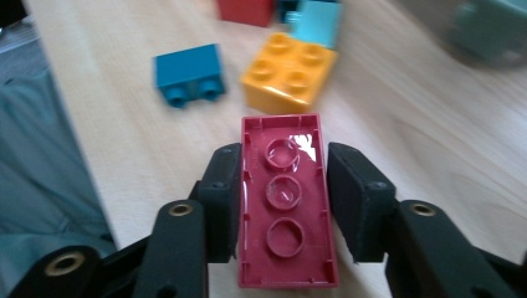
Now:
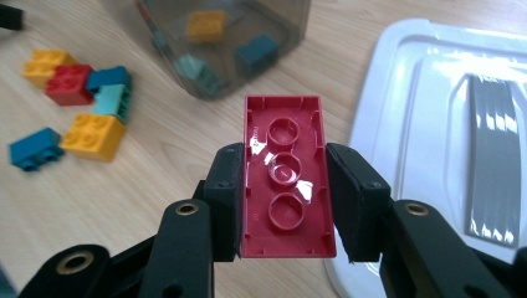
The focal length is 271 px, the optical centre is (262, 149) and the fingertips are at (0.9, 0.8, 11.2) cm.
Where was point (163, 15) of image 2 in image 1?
out of view
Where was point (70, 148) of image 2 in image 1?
[257, 86]
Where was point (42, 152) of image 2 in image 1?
[203, 81]
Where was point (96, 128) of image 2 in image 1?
[305, 64]
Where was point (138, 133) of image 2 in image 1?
[349, 91]
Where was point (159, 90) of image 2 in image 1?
[382, 31]
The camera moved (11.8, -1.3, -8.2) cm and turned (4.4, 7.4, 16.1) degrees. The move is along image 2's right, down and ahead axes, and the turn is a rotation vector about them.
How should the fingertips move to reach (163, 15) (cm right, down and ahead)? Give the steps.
Same point in image 1: out of view, so can't triangulate
Estimated depth: about 14.0 cm
Right of the camera = (x - centre x) * depth / focal length = (163 - 262) * 14.0 / 271 = -5.1 cm
Down from the camera = (y - centre y) * depth / focal length = (15 - 149) * 14.0 / 271 = -6.9 cm
From the fingertips = (right, down, depth) - fingertips = (-5.1, -6.9, 14.0) - (0.9, 0.8, 11.2) = (-6.0, -7.7, 2.8) cm
Between the fingers? no
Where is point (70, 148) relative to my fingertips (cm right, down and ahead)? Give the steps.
Same point in image 1: (257, 86)
Lens distortion: small
Corrected for the turn = (257, 86) rotated by (-4.4, -7.4, -16.1) degrees = (208, 115)
Disparity in x = 208 - 70 = 138 px
Pixels from centre = 208 - 262 = -54 px
Depth = (focal length * move right - pixels from centre * move ahead) / disparity = (271 * 11.8 - (-54) * (-8.2)) / 138 = (3197.8 - 442.8) / 138 = 2755 / 138 = 20.0 cm
Right of the camera = (x - centre x) * depth / focal length = (70 - 262) * 20.0 / 271 = -14.2 cm
Down from the camera = (y - centre y) * depth / focal length = (148 - 149) * 20.0 / 271 = -0.1 cm
From the fingertips = (right, down, depth) - fingertips = (-14.2, -0.1, 20.0) - (0.9, 0.8, 11.2) = (-15.1, -0.9, 8.8) cm
Between the fingers? no
